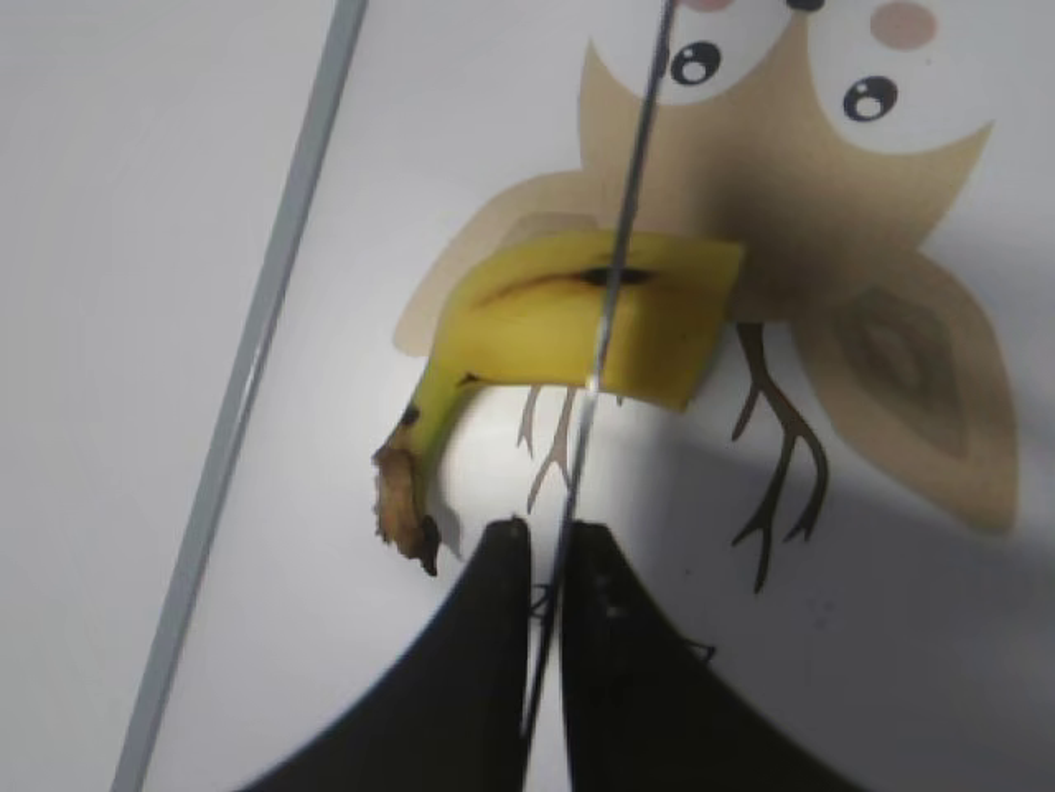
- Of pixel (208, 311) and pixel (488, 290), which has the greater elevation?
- It's pixel (488, 290).
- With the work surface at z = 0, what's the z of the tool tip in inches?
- The tips are 2.7 inches up.
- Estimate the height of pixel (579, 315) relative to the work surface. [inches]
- Its height is 1.2 inches.
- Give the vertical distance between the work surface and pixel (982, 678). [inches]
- It's 0.0 inches up.
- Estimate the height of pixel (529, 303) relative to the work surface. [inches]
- Its height is 1.1 inches.
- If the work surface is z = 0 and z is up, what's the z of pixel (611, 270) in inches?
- Its height is 1.3 inches.
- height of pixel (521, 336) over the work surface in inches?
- Its height is 1.1 inches.
